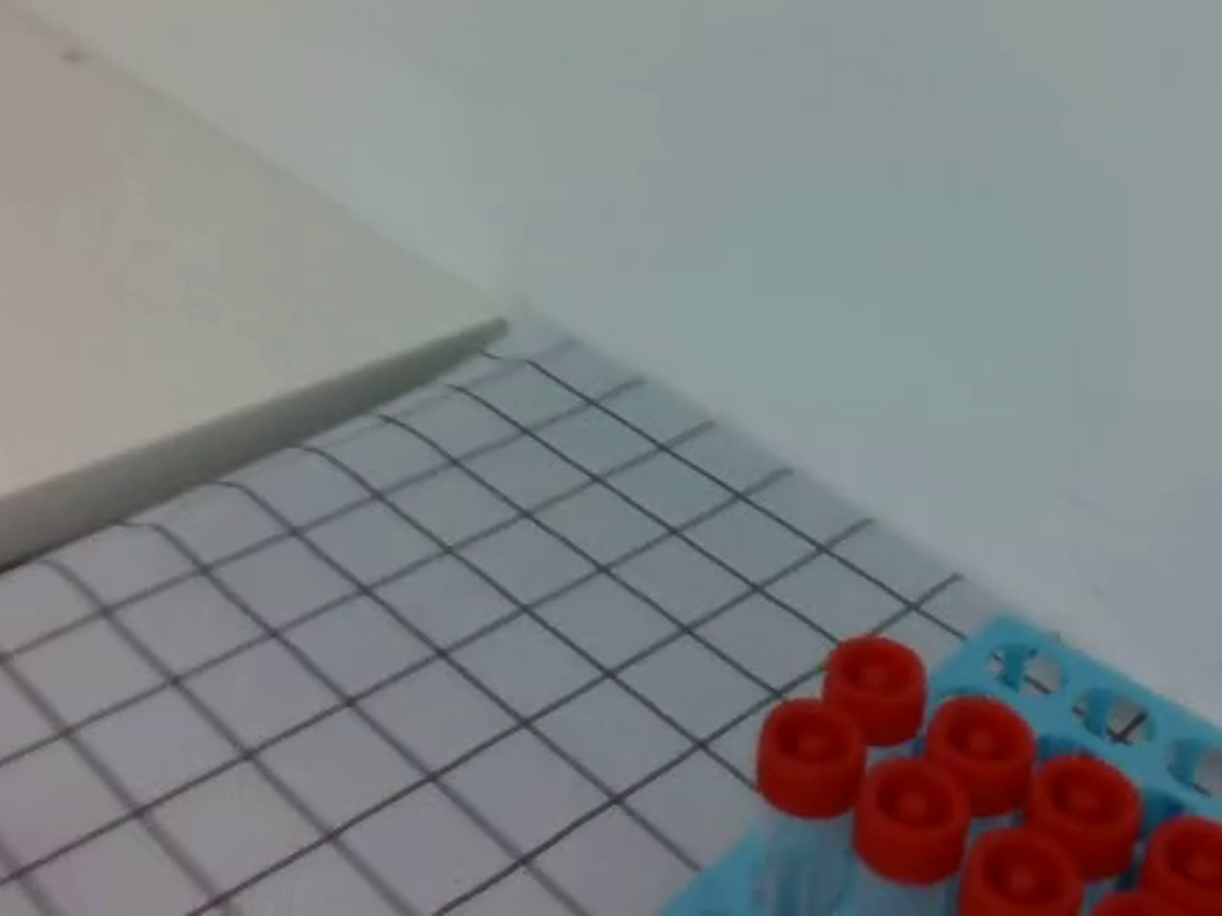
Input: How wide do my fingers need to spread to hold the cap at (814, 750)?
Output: 2.7 cm.
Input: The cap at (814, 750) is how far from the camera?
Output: 44.3 cm.
